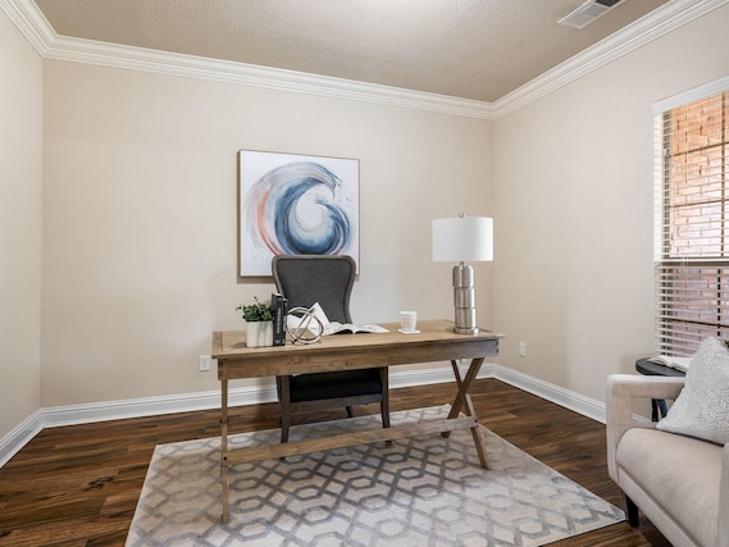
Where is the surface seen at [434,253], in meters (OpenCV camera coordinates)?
(0.40, -0.12, 2.32)

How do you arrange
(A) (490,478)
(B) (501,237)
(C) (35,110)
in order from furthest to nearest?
(B) (501,237) > (C) (35,110) > (A) (490,478)

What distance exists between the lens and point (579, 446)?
2550 mm

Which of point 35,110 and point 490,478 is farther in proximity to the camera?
point 35,110

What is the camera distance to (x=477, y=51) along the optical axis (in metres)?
3.03

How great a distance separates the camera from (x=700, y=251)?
2.44 m

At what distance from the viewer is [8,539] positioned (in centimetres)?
165

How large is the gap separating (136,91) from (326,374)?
2470 mm

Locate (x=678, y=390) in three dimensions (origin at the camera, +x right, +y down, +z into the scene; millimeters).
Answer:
(1364, 508, 1802)

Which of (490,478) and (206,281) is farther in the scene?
(206,281)

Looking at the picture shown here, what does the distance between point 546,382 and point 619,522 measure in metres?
1.75

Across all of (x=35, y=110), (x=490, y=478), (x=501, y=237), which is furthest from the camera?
(x=501, y=237)

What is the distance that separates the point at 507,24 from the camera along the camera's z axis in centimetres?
268

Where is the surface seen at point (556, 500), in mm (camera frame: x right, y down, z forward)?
(907, 1073, 1948)

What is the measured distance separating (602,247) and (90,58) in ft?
12.8

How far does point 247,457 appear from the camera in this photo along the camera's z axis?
1.90 metres

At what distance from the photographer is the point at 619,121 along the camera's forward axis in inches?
113

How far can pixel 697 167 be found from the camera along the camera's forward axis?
96.7 inches

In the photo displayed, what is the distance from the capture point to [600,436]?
2710 millimetres

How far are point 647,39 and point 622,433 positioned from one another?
2.47 m

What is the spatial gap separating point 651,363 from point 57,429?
379 centimetres

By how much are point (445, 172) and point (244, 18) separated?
213 centimetres

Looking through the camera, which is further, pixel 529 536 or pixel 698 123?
pixel 698 123
